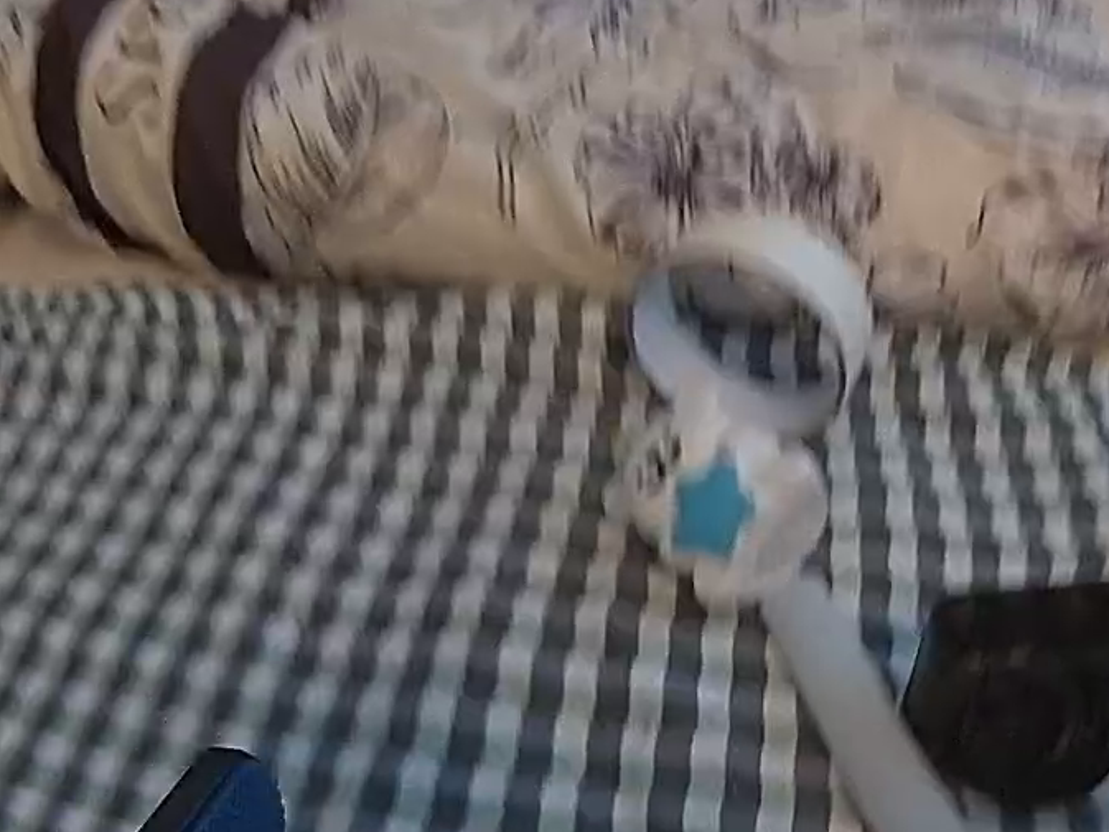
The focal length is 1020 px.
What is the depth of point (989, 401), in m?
0.37
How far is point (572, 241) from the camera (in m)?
0.37
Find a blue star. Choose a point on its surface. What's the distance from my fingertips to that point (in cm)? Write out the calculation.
Where the fingertips would meet: pixel (693, 737), depth ≈ 13.1 cm
Blue star: pixel (712, 506), depth ≈ 28.4 cm
Ahead = object depth - fingertip depth = 28.4 - 13.1 = 15.3 cm
Right of the fingertips ≈ 0.5 cm
Down from the fingertips ≈ -2.5 cm
Total distance = √(ahead² + right² + down²) = √(15.3² + 0.5² + (-2.5)²) = 15.5 cm
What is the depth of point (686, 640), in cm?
29.1
